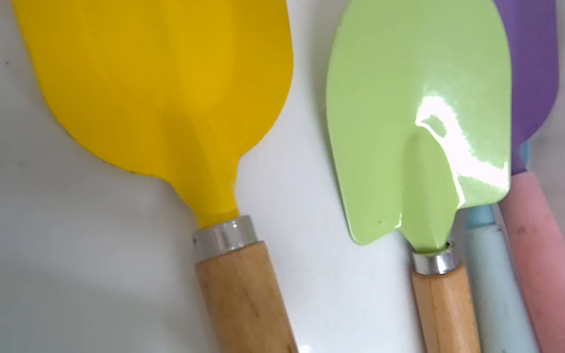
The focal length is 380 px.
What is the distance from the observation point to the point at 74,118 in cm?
10.7

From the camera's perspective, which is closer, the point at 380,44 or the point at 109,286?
the point at 109,286

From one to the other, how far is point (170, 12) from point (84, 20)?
0.072 ft

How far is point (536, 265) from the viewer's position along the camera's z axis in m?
0.143

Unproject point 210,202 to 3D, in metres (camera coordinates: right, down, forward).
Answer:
(-0.020, 0.008, 0.109)

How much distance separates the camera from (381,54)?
0.131 meters

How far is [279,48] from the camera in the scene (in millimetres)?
126

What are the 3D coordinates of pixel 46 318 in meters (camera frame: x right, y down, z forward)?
(-0.062, 0.036, 0.103)

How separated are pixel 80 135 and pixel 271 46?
0.198 feet

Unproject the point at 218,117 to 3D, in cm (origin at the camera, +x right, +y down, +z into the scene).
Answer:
(-1.9, -1.6, 11.9)

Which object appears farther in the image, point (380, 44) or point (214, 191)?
point (380, 44)

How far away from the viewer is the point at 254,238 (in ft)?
0.364

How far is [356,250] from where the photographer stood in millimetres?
147

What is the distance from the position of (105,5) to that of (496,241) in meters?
0.160

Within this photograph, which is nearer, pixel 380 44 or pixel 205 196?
pixel 205 196

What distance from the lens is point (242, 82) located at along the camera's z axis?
12.3 cm

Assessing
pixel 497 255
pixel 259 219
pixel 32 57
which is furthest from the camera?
pixel 497 255

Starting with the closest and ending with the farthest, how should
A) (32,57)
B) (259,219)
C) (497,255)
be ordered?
1. (32,57)
2. (259,219)
3. (497,255)

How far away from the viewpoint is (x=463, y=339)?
14.7 centimetres

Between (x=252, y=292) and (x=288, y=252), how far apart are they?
3.4 centimetres

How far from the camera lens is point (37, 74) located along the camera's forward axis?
0.340 ft

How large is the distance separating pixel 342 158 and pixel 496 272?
8.3 centimetres

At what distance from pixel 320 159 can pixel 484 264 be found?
0.084 metres
